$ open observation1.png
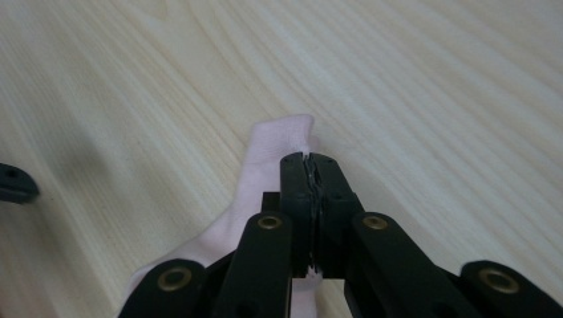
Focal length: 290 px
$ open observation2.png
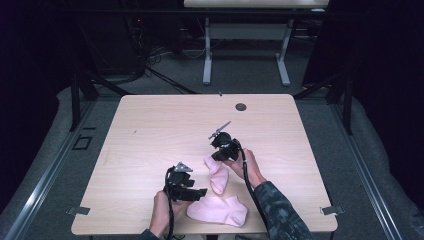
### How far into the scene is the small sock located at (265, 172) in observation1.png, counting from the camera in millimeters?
121 mm

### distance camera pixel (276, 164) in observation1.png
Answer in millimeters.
120 mm

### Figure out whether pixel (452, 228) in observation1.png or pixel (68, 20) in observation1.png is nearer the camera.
pixel (452, 228) in observation1.png

